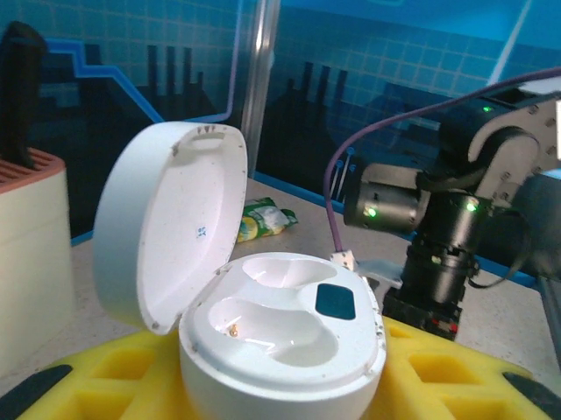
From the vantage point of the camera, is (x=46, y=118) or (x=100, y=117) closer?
(x=46, y=118)

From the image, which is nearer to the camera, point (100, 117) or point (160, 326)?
point (160, 326)

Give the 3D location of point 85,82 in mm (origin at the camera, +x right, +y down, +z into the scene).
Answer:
(-290, -189, 503)

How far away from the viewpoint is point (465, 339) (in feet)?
1.636

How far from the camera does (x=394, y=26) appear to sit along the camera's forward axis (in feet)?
2.233

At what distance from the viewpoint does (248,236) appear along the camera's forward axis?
62.1 centimetres

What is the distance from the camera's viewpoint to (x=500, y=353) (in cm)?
48.6

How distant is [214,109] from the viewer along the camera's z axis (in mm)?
779

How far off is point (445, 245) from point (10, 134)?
397mm

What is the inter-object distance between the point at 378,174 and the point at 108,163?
484 millimetres

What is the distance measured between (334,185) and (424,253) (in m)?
0.560

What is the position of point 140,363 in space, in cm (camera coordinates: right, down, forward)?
(-2.8, 3.1, 6.9)

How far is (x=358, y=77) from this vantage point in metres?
0.747

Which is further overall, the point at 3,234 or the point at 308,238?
the point at 308,238

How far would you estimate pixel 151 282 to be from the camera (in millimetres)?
71

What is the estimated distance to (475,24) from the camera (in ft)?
2.024

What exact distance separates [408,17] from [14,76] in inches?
26.23
